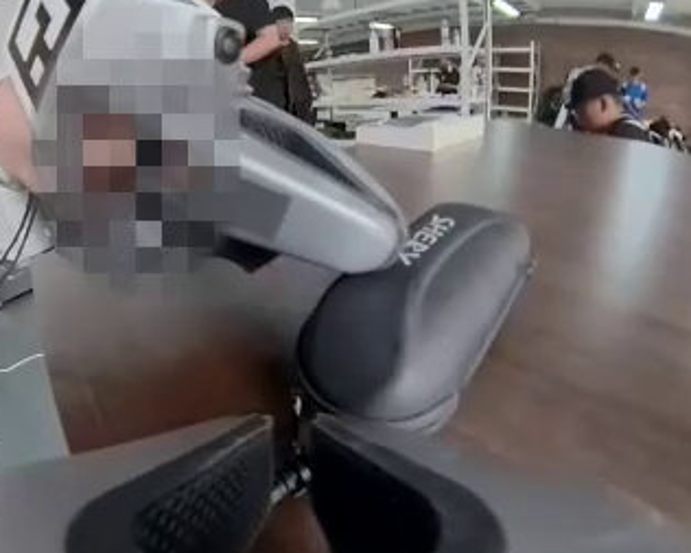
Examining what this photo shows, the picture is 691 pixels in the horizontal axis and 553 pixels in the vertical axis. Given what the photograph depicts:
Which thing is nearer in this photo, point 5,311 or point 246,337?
point 246,337

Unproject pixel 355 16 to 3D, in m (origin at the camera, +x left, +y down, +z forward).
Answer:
(-0.175, -2.406, 2.595)

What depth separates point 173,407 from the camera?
14.4 centimetres

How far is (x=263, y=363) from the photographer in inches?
6.79

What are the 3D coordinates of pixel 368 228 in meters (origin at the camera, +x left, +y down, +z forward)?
(-0.009, -0.018, 0.126)

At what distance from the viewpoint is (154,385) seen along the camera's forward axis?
0.155 metres

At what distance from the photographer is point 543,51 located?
16.724 feet

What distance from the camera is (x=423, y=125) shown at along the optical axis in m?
0.567

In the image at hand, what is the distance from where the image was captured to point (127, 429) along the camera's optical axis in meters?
0.131

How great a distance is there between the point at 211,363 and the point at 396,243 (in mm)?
119

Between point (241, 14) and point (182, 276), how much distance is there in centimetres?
185.1

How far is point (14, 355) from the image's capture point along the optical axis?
3.712 ft

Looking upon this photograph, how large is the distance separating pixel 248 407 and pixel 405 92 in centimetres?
351.4

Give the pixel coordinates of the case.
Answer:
(434,309)

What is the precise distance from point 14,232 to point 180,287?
87.10 inches

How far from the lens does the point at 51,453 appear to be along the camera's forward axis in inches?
30.66

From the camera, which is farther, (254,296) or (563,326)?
(254,296)

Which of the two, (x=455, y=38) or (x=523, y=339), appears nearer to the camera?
(x=523, y=339)
